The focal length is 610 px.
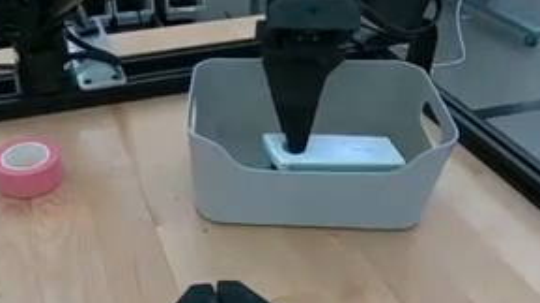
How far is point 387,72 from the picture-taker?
0.55 m

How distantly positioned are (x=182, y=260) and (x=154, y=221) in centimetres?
5.1

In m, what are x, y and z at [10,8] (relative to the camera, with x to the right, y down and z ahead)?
(-0.246, -0.137, 0.548)

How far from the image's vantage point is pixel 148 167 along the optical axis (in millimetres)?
541

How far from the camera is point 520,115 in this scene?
2.49 m

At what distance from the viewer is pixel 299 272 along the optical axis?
0.45 m

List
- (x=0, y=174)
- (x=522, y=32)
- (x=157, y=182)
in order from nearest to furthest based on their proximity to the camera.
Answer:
(x=0, y=174) → (x=157, y=182) → (x=522, y=32)

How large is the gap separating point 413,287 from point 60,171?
0.983 ft

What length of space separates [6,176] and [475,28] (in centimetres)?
301.3

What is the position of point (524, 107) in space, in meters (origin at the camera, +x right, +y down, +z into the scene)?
(0.942, -0.158, 2.539)

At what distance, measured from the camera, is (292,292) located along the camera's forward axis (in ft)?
1.40

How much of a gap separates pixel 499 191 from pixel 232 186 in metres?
0.24

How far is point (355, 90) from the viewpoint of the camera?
558mm

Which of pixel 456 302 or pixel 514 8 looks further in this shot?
pixel 514 8

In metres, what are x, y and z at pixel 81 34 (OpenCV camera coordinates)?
(-0.230, -0.143, 0.719)

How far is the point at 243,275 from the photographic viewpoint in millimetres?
436

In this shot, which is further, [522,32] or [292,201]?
[522,32]

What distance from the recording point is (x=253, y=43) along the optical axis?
29.20 inches

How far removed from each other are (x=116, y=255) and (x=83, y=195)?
0.08m

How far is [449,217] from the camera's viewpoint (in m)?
0.51

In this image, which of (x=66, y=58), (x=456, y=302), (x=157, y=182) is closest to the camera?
(x=456, y=302)

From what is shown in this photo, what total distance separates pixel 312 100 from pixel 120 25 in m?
1.99
